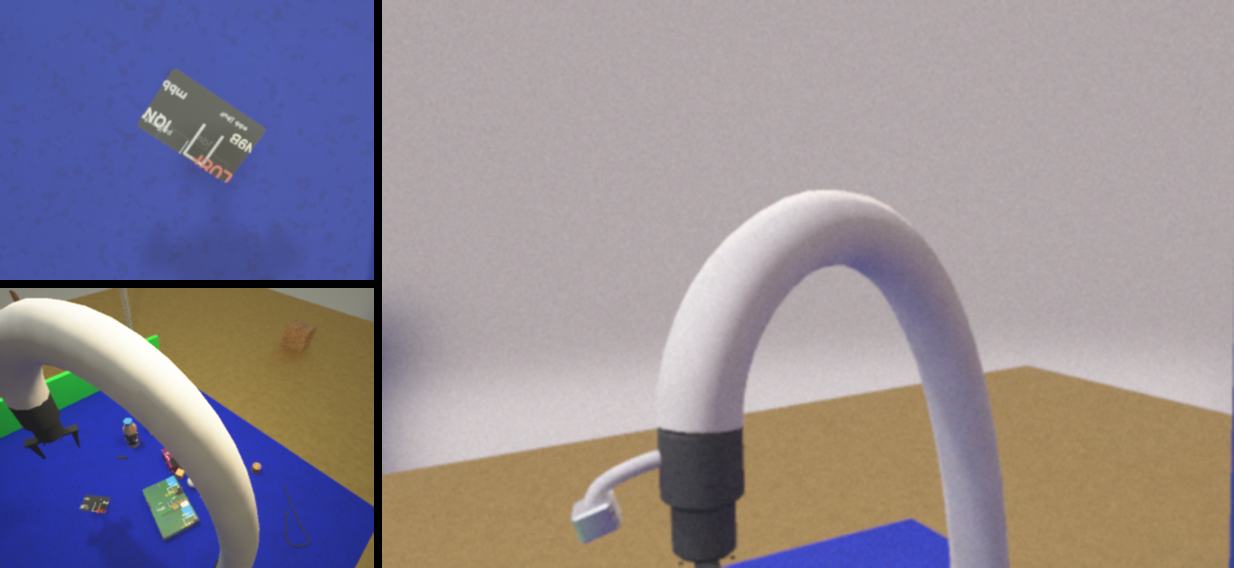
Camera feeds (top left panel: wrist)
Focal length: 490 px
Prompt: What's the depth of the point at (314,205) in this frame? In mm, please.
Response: 401

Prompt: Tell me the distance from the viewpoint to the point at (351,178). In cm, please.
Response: 39.4

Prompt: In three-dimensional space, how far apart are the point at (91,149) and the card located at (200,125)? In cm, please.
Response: 8.9

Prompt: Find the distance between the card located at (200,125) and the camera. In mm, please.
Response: 383

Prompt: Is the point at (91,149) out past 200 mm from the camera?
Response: Yes.

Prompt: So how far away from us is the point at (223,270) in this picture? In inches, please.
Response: 16.4

